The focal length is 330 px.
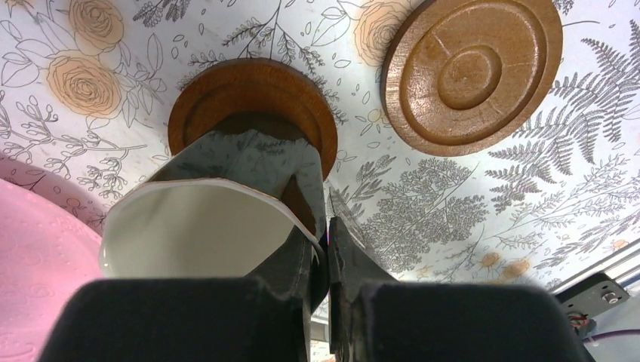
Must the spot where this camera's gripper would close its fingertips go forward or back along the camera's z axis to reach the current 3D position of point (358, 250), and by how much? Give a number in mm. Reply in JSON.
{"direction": "back", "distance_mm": 49}

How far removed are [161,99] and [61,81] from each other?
55 millimetres

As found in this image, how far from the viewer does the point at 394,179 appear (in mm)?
254

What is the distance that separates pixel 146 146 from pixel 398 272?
249mm

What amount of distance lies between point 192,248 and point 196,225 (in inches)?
0.41

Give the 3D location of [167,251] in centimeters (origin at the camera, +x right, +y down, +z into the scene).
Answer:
(-6.6, 2.8, 13.7)

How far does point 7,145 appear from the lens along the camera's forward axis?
21.0 centimetres

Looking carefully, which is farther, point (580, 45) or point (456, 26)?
point (580, 45)

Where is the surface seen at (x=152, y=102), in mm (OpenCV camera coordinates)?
(-107, -51, 202)

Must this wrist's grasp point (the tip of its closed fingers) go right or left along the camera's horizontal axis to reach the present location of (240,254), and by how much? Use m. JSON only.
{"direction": "left", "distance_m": 0.038}

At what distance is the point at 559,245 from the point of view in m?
0.322

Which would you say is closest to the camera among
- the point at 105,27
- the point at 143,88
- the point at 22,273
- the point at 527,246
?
the point at 105,27

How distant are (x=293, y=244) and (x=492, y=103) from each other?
0.178m

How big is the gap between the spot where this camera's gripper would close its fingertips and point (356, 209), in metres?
0.123

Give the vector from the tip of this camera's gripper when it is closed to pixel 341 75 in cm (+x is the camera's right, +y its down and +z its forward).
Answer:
(1.2, -8.6, 5.3)

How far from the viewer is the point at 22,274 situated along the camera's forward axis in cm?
27.3

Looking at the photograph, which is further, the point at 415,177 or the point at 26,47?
the point at 415,177

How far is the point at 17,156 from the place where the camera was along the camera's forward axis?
0.704ft

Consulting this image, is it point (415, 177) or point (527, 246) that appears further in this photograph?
point (527, 246)

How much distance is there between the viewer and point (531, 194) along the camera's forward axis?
277 millimetres

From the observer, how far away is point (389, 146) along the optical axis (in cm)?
23.6

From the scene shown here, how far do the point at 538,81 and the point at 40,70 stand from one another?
0.299 m

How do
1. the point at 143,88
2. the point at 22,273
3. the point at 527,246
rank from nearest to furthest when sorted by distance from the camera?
the point at 143,88 → the point at 22,273 → the point at 527,246

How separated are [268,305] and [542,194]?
309mm

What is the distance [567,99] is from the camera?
226mm

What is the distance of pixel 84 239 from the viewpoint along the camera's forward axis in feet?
0.820

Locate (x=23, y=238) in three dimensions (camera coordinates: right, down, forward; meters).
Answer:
(-0.232, 0.042, 0.250)
